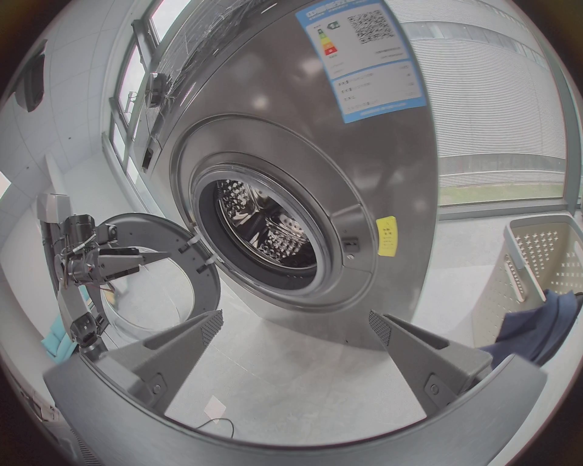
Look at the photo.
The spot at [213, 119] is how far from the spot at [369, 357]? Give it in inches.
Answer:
26.9
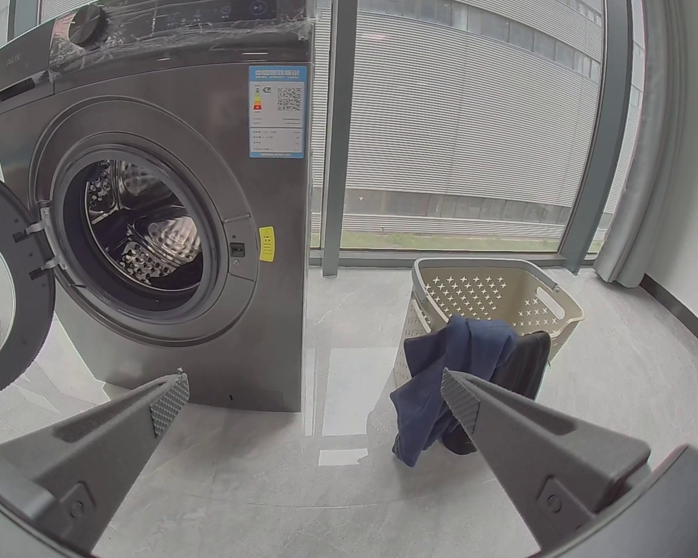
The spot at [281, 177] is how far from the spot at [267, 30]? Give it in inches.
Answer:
6.8
